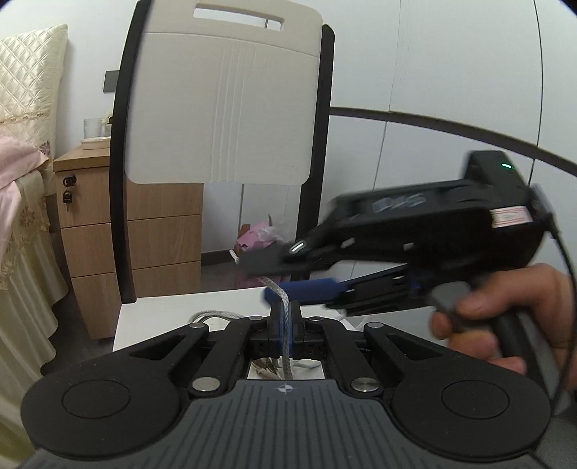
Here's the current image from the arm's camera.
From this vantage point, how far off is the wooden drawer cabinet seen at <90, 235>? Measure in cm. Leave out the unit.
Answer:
55.4
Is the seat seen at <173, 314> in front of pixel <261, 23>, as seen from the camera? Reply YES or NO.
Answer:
YES
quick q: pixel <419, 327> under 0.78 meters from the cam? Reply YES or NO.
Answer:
YES
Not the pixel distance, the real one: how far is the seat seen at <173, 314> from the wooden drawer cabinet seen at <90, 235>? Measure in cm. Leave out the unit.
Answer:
39.6
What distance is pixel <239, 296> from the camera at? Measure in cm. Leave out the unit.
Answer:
43.7
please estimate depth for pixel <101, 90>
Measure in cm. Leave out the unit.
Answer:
71.6
